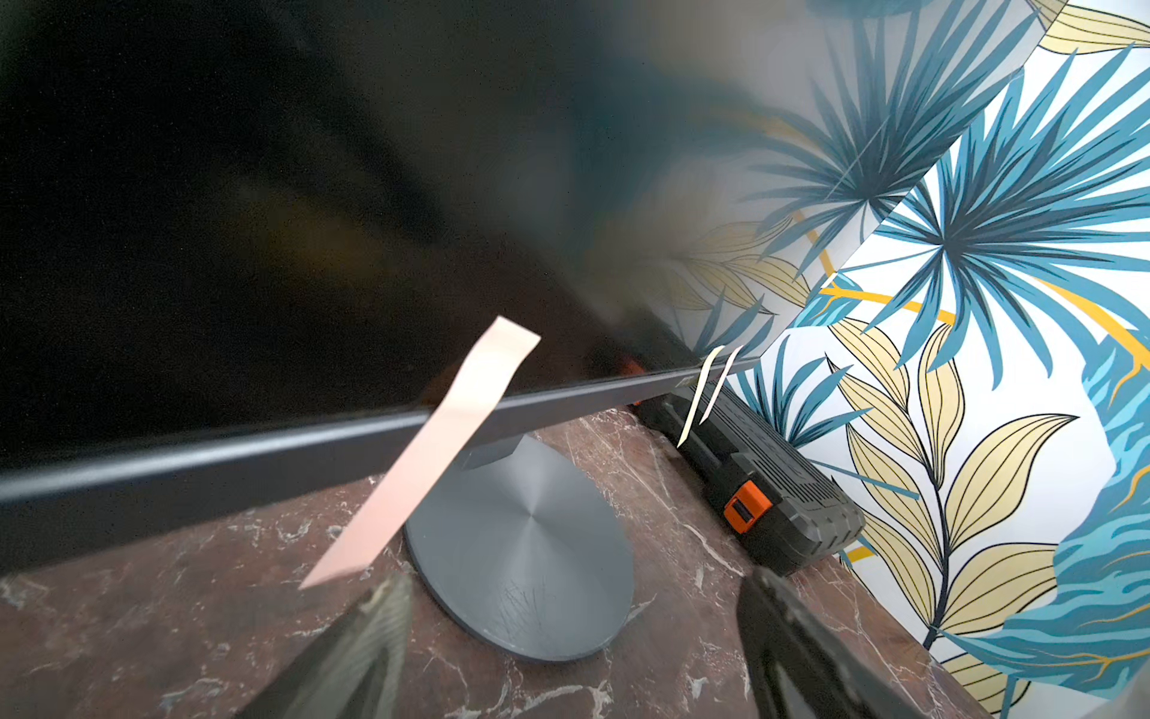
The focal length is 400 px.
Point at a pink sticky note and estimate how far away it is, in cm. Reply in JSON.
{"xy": [505, 346], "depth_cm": 9.3}
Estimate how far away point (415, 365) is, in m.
0.077
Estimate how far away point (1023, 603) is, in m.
0.538
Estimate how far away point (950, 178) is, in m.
0.634
